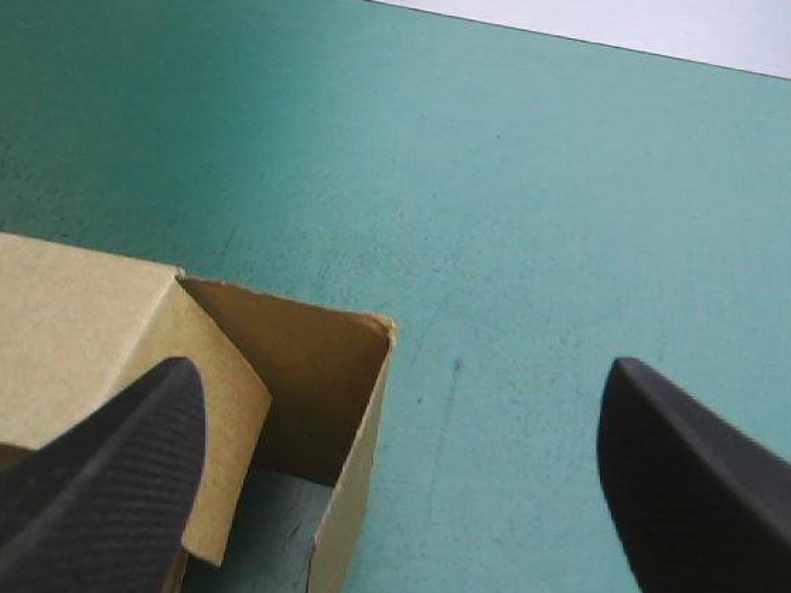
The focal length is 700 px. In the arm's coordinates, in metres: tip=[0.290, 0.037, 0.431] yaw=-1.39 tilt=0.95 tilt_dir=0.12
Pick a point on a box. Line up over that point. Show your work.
Box: at (51, 326)
Spot straight below the gripper: below the picture
Offset right in the picture ≈ -0.121 m
Offset up in the picture ≈ 0.074 m
Picture right, in the arm's axes = (cos(yaw), sin(yaw)) = (cos(-1.39), sin(-1.39)) = (0.180, -0.984)
Picture up, in the arm's axes = (-sin(yaw), cos(yaw)) = (0.984, 0.180)
Move = offset right × picture right + offset up × picture up = -0.121 × (0.180, -0.984) + 0.074 × (0.984, 0.180) = (0.051, 0.132) m
Goal = tip + move = (0.290, 0.037) + (0.051, 0.132) = (0.341, 0.169) m
Distance to move = √(0.051² + 0.132²) = 0.142 m
Lined up before moving (within 0.02 m)? 0.142 ≥ 0.02, so no
